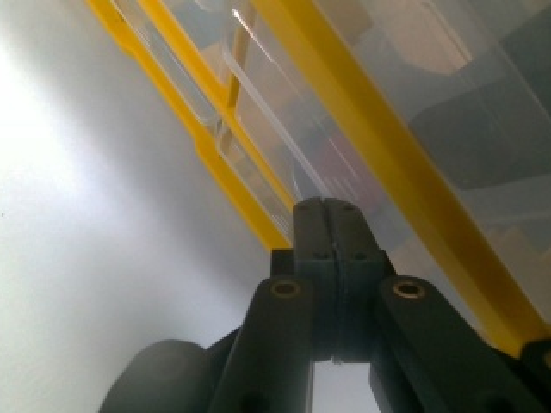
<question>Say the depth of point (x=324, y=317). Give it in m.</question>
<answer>0.082</answer>
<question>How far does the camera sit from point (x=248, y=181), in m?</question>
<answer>0.268</answer>
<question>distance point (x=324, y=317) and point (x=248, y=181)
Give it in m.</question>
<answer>0.193</answer>
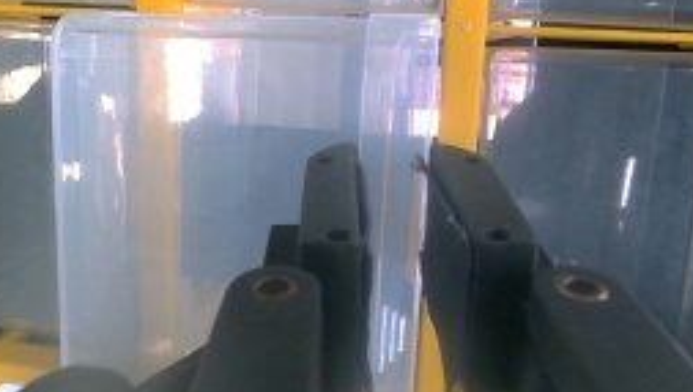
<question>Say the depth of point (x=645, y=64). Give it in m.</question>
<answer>0.169</answer>
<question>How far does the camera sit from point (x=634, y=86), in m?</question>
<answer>0.172</answer>
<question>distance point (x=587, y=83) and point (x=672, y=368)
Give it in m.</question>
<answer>0.129</answer>
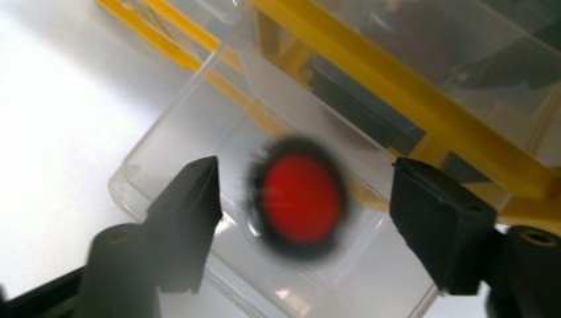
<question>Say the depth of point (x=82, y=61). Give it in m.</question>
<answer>0.315</answer>
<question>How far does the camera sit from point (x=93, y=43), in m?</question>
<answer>0.318</answer>
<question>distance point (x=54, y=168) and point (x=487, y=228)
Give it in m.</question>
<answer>0.368</answer>
